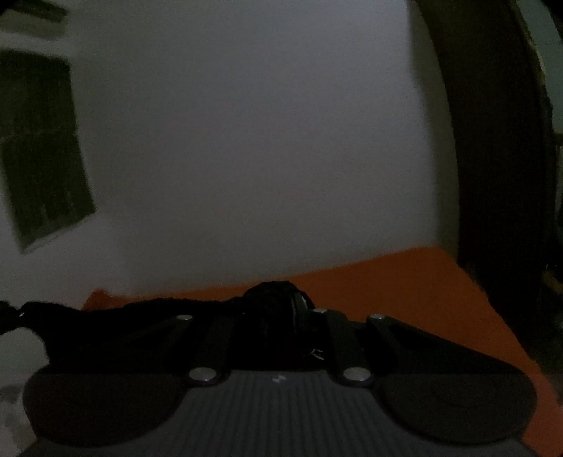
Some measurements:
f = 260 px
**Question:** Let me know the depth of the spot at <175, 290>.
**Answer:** 41.7 inches

